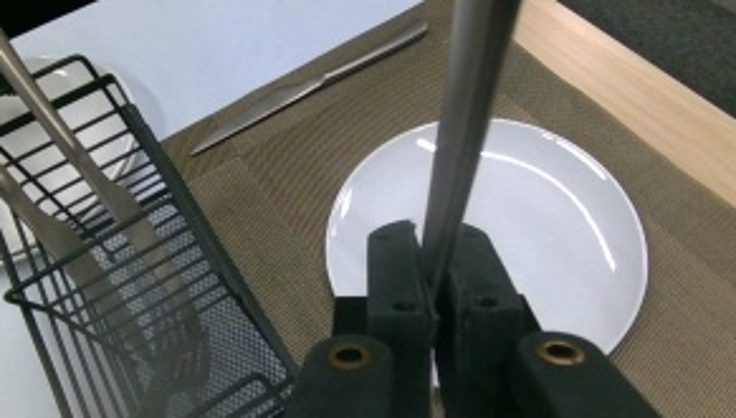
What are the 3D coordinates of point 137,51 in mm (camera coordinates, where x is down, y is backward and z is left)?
(-143, -509, 210)

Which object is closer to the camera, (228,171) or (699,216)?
(699,216)

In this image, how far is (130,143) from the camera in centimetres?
41.7

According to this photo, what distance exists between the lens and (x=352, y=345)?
0.075m

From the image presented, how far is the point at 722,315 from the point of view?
12.93 inches

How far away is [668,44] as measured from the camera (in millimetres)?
1398

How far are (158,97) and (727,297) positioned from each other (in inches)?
17.79

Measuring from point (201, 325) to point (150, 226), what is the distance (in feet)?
0.245

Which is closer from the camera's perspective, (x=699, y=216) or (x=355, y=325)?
(x=355, y=325)

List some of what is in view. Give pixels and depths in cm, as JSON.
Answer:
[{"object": "dinner plate", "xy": [562, 221], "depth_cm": 36.6}]

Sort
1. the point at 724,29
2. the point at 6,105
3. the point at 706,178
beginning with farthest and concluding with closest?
1. the point at 724,29
2. the point at 6,105
3. the point at 706,178

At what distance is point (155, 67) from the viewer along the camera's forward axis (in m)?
0.495

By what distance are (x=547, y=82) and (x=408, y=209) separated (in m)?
0.167

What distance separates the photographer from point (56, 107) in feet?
0.969

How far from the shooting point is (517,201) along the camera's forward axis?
378 millimetres

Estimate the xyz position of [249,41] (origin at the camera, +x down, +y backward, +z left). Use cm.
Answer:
(-15.0, -50.3, 10.7)

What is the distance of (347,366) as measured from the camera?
7.0 centimetres

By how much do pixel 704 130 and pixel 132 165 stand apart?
446 millimetres
